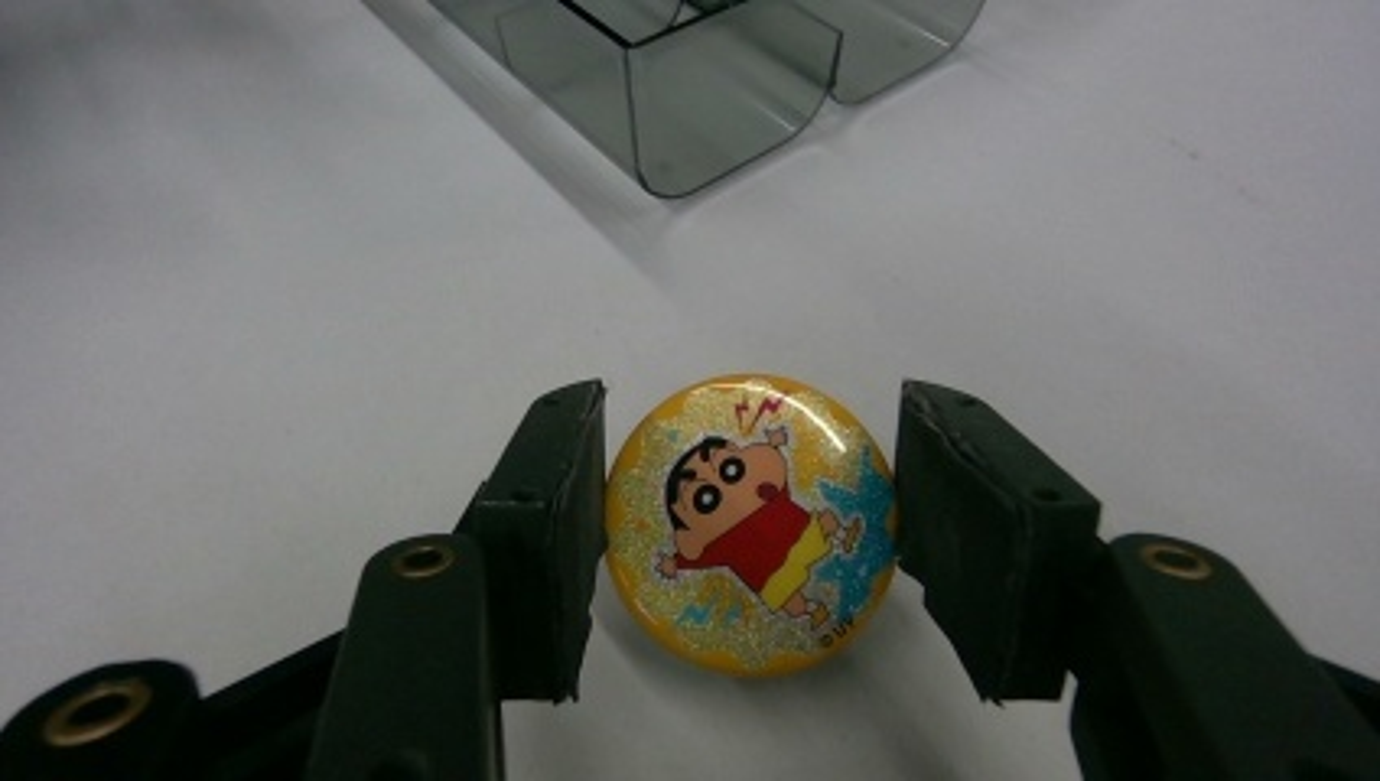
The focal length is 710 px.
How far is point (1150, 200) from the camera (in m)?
0.17
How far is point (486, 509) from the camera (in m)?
0.07
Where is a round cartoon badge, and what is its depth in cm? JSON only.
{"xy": [750, 479], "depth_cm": 8.8}
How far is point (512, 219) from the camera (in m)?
0.17
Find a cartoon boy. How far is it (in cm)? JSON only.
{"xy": [743, 528], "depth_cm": 8.6}
